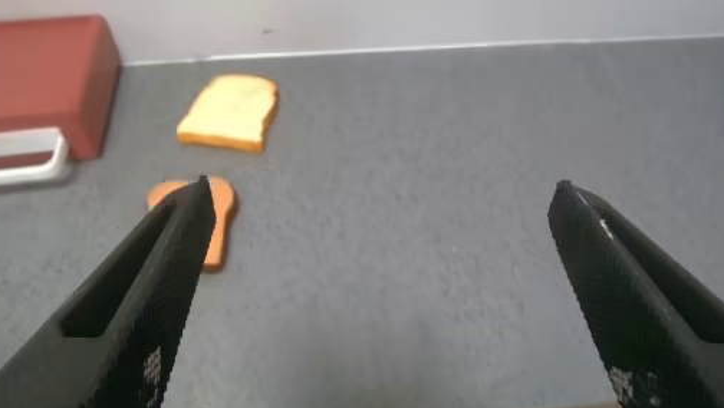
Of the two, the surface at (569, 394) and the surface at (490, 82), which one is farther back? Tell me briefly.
Probably the surface at (490, 82).
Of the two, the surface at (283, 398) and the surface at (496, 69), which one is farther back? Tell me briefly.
Probably the surface at (496, 69).
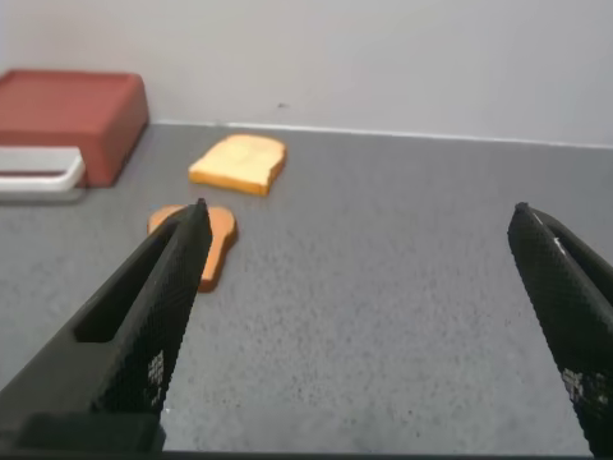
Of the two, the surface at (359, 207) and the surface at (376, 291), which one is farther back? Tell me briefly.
Probably the surface at (359, 207).
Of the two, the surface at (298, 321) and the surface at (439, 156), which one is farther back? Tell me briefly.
Probably the surface at (439, 156).
